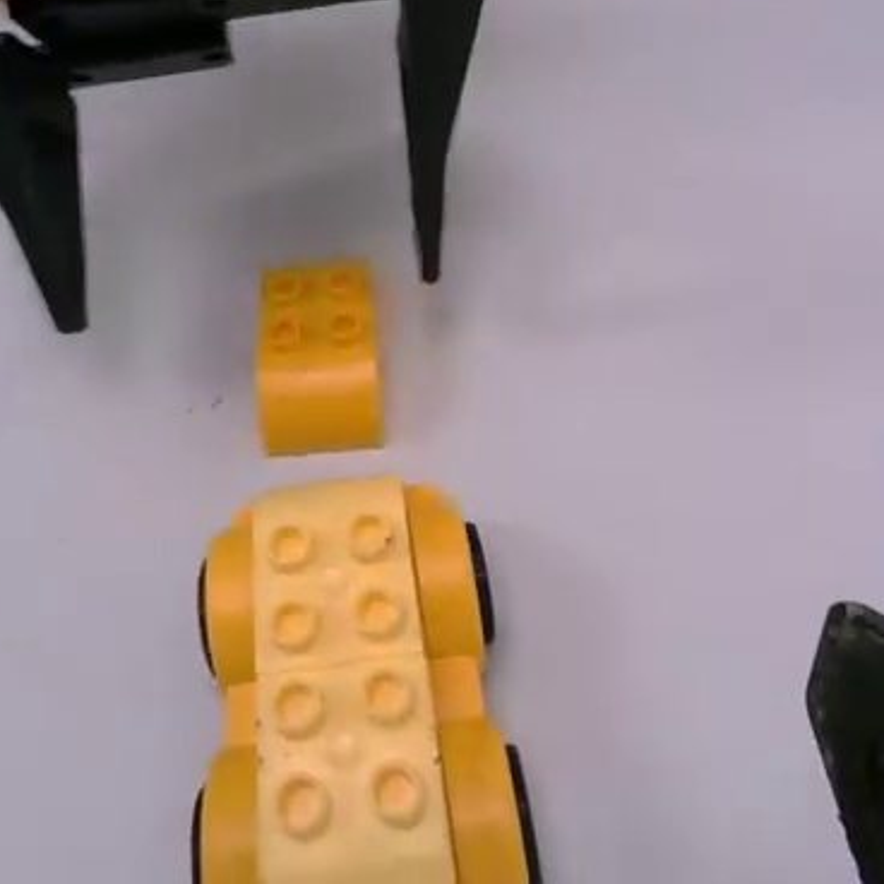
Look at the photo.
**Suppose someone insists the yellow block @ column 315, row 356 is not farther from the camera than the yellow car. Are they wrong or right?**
wrong

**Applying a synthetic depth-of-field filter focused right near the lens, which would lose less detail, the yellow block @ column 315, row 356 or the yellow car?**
the yellow car

